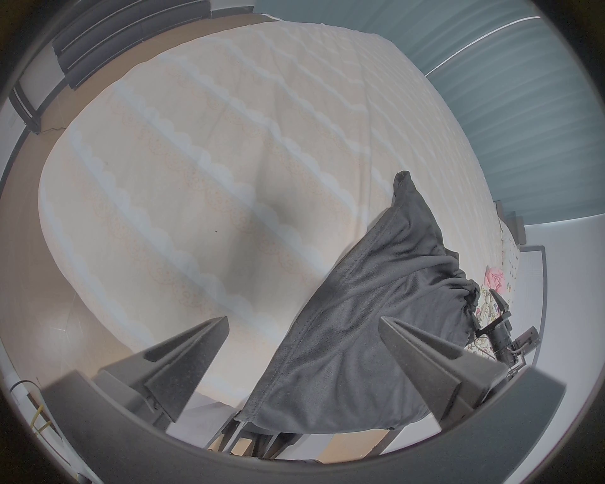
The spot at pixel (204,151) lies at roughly 13 cm from the camera.
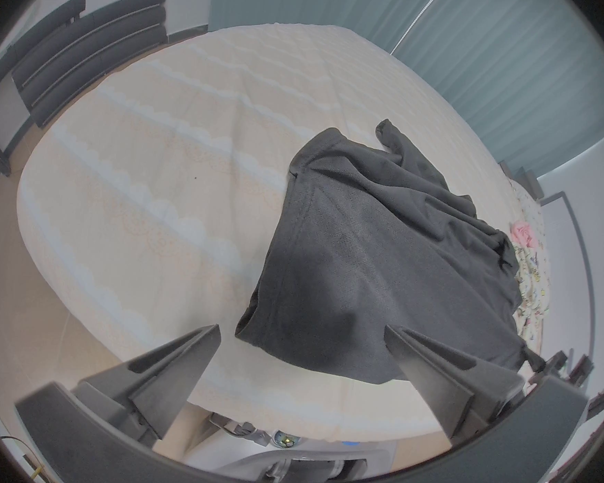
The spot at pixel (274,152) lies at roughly 16 cm from the camera.
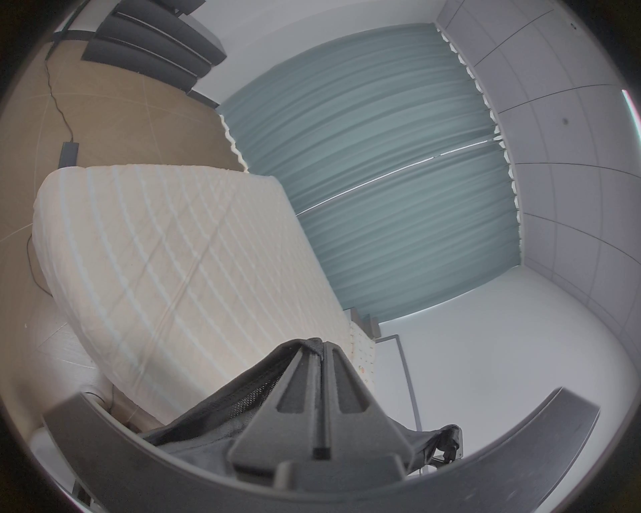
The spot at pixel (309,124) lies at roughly 149 cm from the camera.
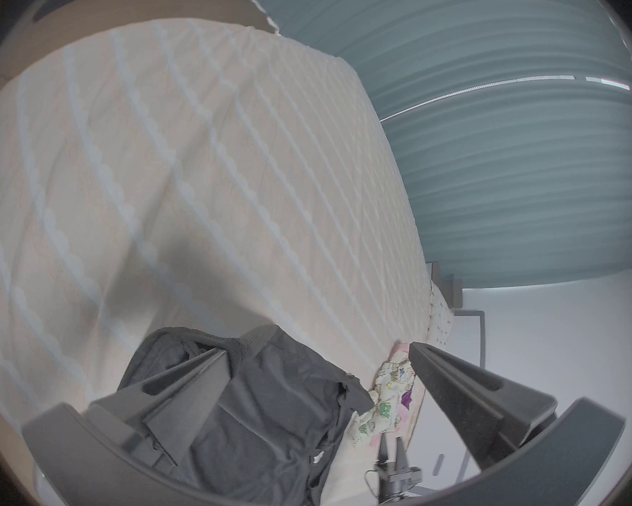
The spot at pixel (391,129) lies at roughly 109 cm from the camera.
